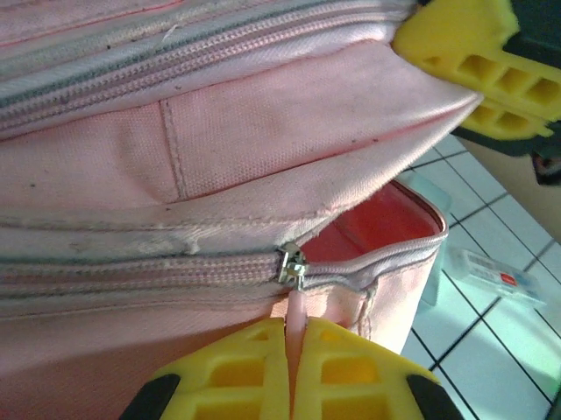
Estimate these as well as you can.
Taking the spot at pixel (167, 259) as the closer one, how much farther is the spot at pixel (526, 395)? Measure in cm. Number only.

26.0

